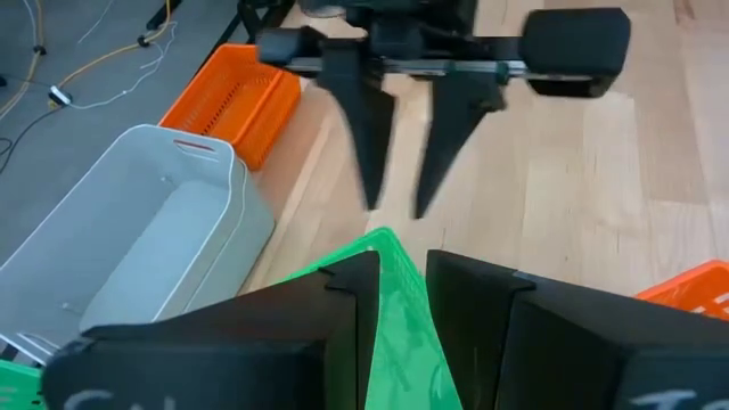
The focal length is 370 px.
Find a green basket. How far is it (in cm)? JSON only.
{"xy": [411, 380], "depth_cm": 27.2}
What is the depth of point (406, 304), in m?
0.303
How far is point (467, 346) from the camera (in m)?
0.077
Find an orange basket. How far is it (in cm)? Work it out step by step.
Pixel: (234, 106)
Endpoints: (193, 77), (281, 128)
Apparent size = √((281 − 193)² + (128 − 77)²) = 102 px
Real size ≈ 13.0 cm
Distance from the camera = focal length × real size ÷ apparent size = 370 × 13.0 ÷ 102 = 47.2 cm
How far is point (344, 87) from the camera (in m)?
0.195
